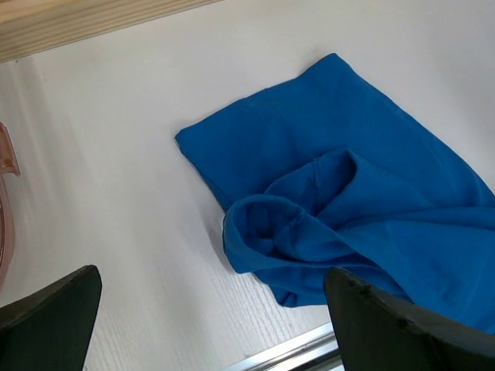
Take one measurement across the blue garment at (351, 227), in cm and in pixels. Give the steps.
Physical size ~ 22.5 cm
Opposite edges: (289, 306), (428, 131)
Apparent size = sqrt((428 - 289)**2 + (306 - 131)**2) = 223 px
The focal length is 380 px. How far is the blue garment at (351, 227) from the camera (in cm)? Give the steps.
Distance from the camera = focal length * physical size / apparent size = 380 * 22.5 / 223 = 38.3 cm
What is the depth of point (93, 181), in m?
0.35
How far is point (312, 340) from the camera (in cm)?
35.7
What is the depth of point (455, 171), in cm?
37.9
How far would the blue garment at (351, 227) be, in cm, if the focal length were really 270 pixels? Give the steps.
Distance from the camera = focal length * physical size / apparent size = 270 * 22.5 / 223 = 27.2 cm
